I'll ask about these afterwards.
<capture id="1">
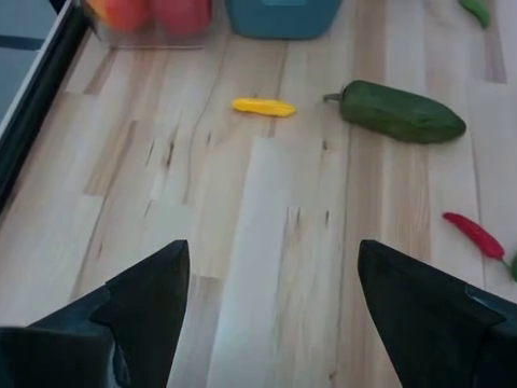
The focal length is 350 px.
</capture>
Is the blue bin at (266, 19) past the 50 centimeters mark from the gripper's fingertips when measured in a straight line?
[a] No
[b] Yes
[a]
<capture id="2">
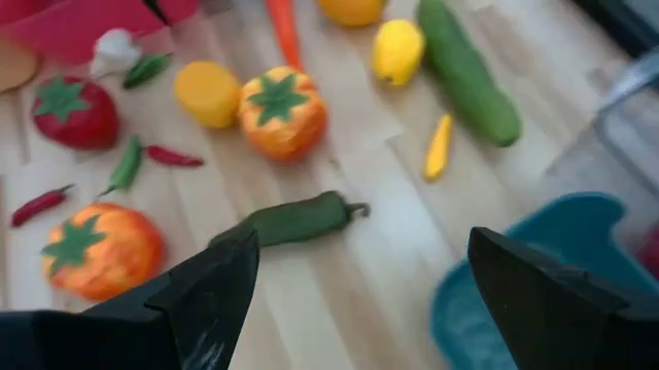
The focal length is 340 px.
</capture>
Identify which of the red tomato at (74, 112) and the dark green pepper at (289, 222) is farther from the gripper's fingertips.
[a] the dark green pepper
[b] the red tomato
[b]
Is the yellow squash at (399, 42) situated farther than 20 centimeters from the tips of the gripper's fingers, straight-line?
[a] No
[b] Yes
[b]
